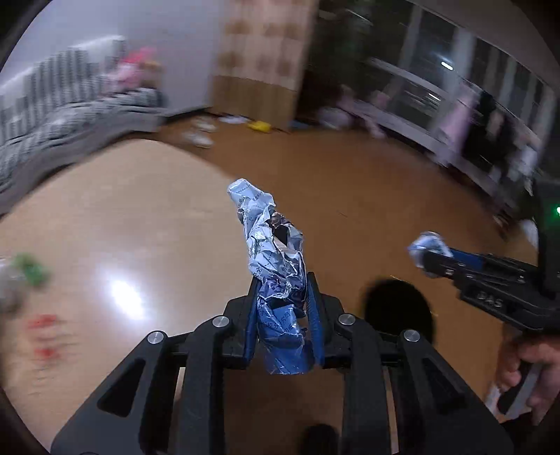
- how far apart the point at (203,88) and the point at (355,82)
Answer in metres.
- 1.74m
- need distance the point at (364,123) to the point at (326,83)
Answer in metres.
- 0.71m
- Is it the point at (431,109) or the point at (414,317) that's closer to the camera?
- the point at (414,317)
